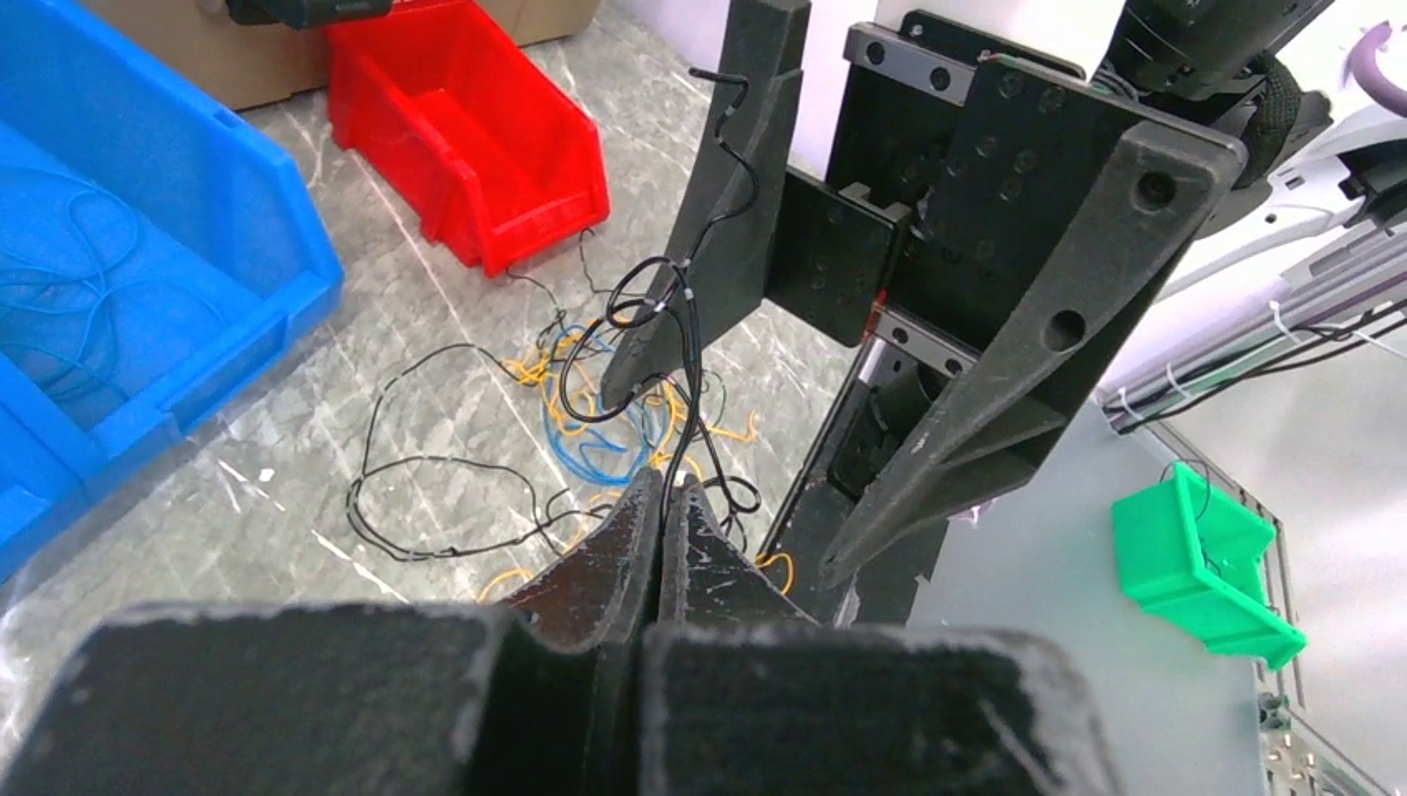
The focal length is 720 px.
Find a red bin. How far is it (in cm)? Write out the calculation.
Pixel: (447, 108)
Edge pixels: (395, 188), (531, 64)
Size in the image = √((531 - 395)² + (188 - 64)²) = 184 px
Physical size ≈ 12.9 cm
Depth = focal length × physical size / size in the image = 720 × 12.9 / 184 = 50.5 cm
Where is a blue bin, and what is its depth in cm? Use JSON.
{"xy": [173, 272], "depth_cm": 39.1}
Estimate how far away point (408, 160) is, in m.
0.460
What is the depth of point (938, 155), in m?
0.201
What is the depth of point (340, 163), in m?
0.482
